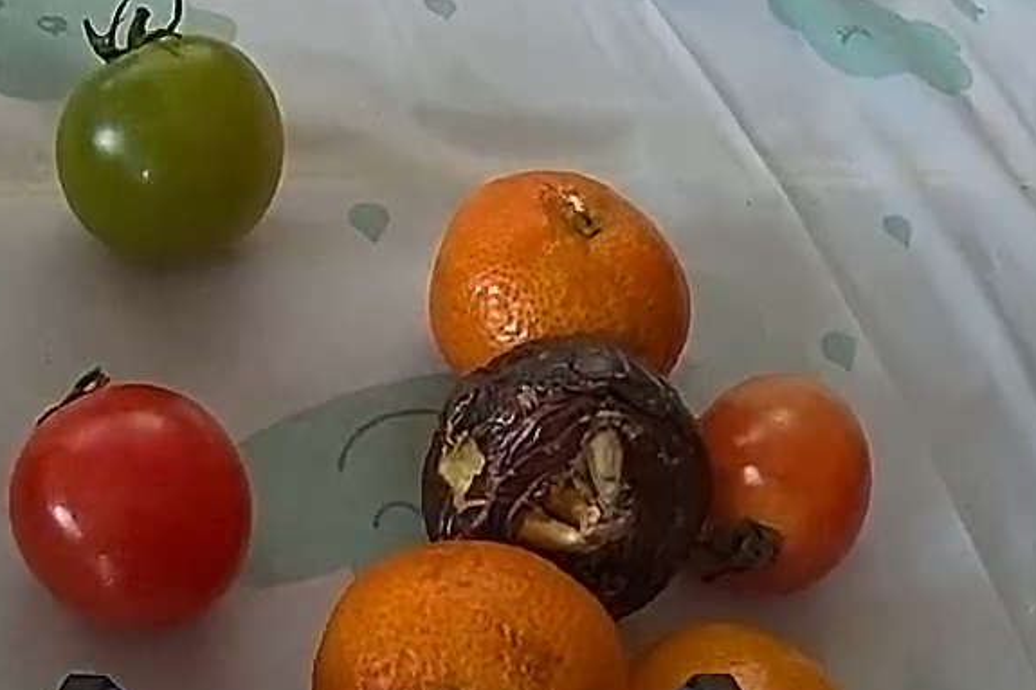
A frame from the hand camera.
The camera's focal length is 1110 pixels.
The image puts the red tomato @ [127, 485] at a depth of one hundred thirty millimetres.
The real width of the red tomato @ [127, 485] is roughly thirty-one millimetres.
